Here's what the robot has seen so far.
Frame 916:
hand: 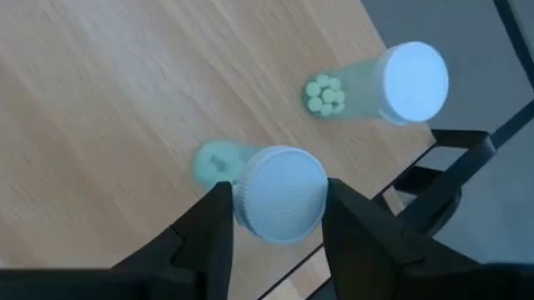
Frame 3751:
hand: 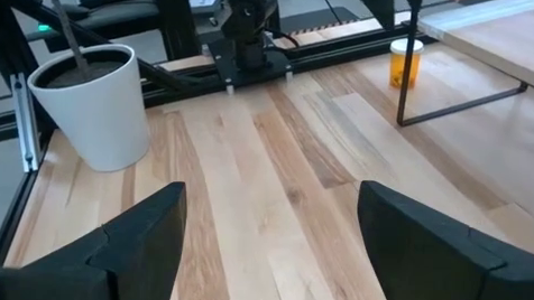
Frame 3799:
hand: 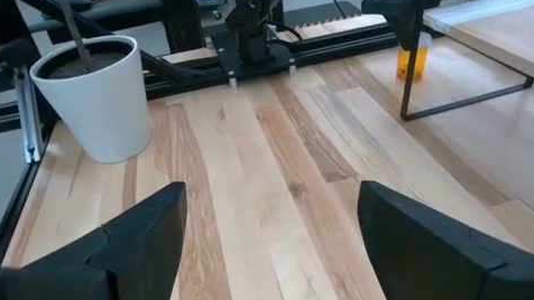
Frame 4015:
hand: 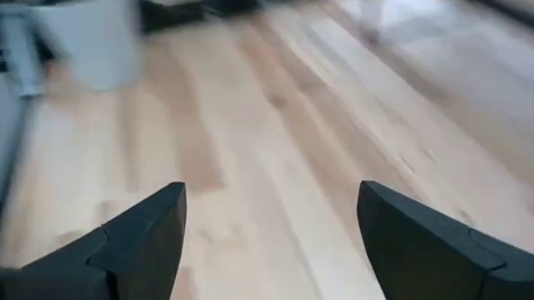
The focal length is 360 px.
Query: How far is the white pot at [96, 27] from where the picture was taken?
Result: 45.3 cm from the camera.
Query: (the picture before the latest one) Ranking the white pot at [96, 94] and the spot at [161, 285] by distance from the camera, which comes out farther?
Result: It would be the white pot at [96, 94].
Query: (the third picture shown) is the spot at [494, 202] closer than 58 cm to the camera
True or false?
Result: True.
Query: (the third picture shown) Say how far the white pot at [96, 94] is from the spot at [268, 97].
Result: Just about 27.5 cm.
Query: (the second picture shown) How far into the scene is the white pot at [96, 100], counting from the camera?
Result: It's about 41.6 cm away.
